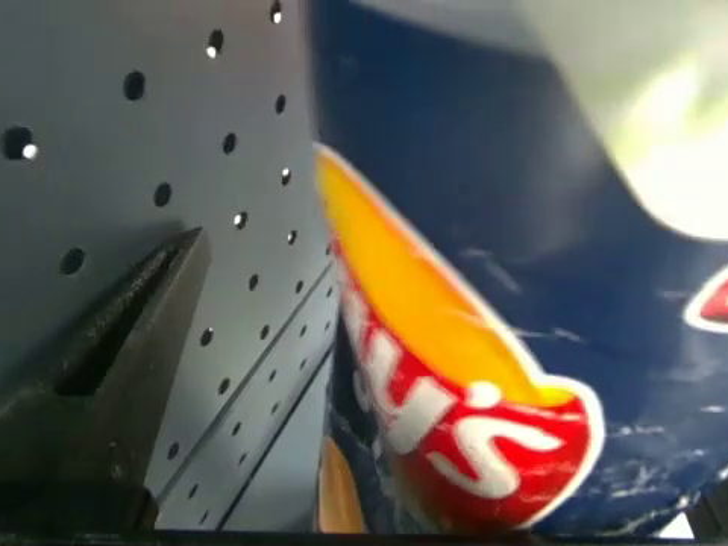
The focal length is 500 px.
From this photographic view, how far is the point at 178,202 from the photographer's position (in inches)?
4.25

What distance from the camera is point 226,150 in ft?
0.389

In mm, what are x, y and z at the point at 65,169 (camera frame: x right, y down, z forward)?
(-49, -17, 81)

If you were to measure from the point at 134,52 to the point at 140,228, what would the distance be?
33 millimetres

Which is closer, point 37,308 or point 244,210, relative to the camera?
point 37,308

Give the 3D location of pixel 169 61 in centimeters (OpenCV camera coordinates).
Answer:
(-3.6, -3.9, 9.3)

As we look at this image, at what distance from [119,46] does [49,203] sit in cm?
2.8

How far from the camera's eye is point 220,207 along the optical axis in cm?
12.3

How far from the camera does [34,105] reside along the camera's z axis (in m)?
0.073

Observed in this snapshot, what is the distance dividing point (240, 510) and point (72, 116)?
16.4 centimetres

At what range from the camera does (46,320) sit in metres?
0.087

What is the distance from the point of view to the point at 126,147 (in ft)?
0.299

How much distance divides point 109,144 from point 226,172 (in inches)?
1.37

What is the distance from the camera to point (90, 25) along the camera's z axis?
0.252 ft

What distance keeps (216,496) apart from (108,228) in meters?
0.117

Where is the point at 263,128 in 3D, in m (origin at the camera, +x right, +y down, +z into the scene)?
(-0.026, -0.037, 0.128)

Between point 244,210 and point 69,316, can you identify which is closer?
point 69,316

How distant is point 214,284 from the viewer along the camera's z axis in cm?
13.0

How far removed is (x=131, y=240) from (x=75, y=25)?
0.040 m

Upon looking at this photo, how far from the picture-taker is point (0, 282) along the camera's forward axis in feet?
0.254
